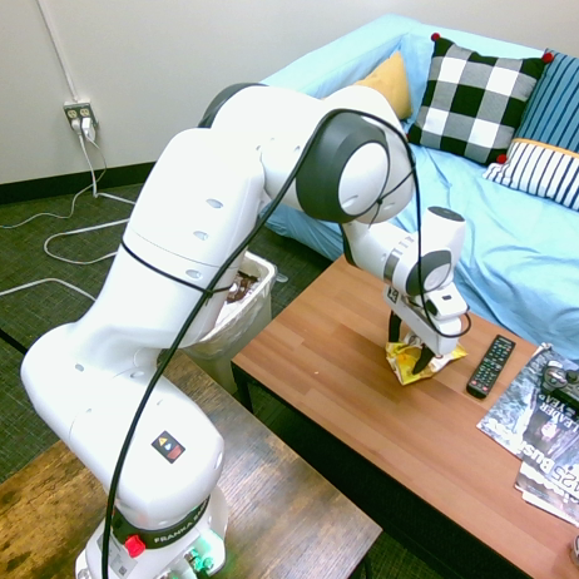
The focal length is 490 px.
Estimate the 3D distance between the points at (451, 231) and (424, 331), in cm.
21.1
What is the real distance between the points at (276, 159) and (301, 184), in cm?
3.7
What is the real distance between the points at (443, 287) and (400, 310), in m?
0.130
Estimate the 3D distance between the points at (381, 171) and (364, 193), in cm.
2.7
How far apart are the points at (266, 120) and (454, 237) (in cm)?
47.6
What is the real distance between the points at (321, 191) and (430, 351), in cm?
60.4
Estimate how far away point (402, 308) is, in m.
0.985
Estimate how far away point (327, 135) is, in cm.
42.4
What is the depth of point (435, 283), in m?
0.813
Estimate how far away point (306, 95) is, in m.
0.476
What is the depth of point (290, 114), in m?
0.450
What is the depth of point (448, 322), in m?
0.876
